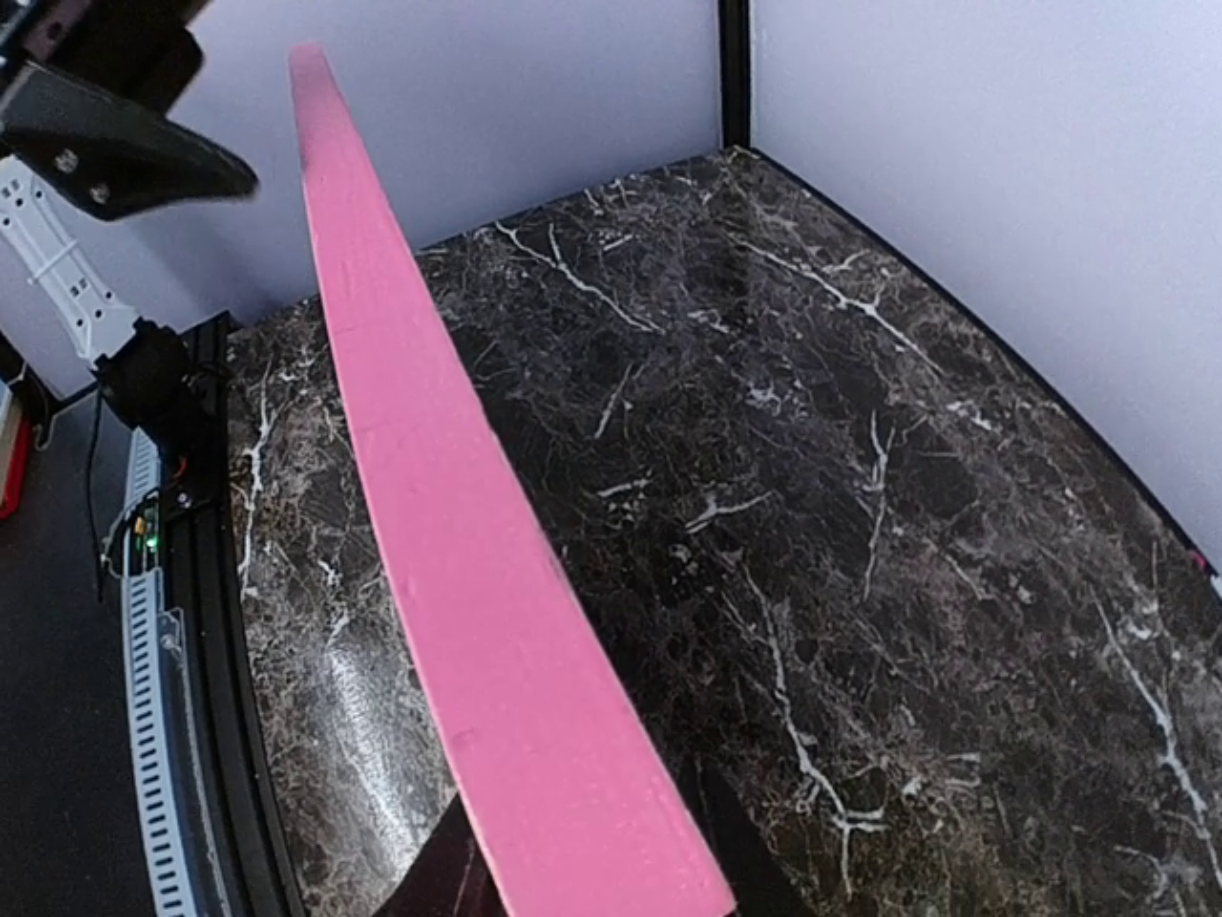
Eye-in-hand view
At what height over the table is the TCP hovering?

The fingertips are 29.9cm off the table.

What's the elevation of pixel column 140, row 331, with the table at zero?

Measured up from the table, pixel column 140, row 331 is at 14.5cm.

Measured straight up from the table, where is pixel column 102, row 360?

Measured up from the table, pixel column 102, row 360 is at 15.3cm.

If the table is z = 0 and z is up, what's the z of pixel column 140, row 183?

Relative to the table, the height of pixel column 140, row 183 is 34.8cm.

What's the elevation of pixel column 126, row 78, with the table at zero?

Measured up from the table, pixel column 126, row 78 is at 37.6cm.

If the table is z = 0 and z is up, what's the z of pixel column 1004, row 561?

Pixel column 1004, row 561 is 0.0cm above the table.

